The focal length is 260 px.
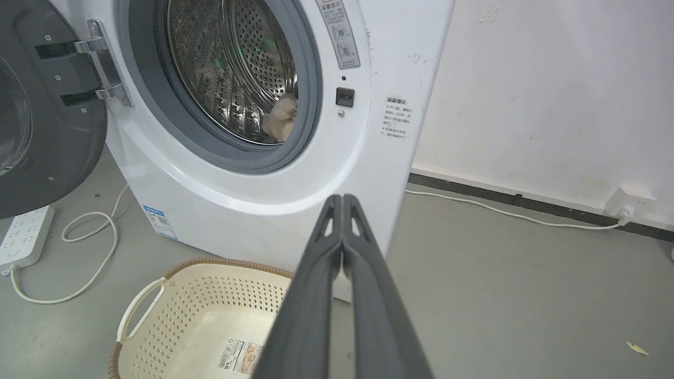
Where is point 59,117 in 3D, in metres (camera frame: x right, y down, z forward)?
(-0.449, -0.113, 0.400)

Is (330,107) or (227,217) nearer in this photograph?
(330,107)

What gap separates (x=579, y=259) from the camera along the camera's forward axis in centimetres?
71.9

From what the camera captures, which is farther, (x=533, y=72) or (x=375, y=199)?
(x=533, y=72)

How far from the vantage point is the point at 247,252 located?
594 mm

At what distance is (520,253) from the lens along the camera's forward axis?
73.4 cm

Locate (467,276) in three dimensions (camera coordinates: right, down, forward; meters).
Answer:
(0.353, 0.240, 0.675)

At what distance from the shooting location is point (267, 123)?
68.4 cm

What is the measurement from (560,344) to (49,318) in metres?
1.158

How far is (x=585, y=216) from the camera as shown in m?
0.812

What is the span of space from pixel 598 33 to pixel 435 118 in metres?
0.416

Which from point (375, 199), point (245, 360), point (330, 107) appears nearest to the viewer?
point (330, 107)

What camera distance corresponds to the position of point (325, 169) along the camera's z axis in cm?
39.8

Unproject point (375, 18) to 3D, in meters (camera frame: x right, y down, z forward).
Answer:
(0.040, -0.163, 0.246)

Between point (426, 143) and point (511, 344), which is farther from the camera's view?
point (426, 143)

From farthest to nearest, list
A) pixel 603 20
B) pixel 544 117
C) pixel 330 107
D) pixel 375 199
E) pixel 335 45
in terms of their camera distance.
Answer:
pixel 544 117 → pixel 603 20 → pixel 375 199 → pixel 330 107 → pixel 335 45

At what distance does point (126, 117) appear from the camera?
479mm

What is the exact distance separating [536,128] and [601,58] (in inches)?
8.28

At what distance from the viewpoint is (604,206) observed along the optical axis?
31.07 inches

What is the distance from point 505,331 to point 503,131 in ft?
1.795

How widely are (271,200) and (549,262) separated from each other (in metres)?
0.790

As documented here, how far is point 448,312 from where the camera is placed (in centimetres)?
59.9

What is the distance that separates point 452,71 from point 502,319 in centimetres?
65.4
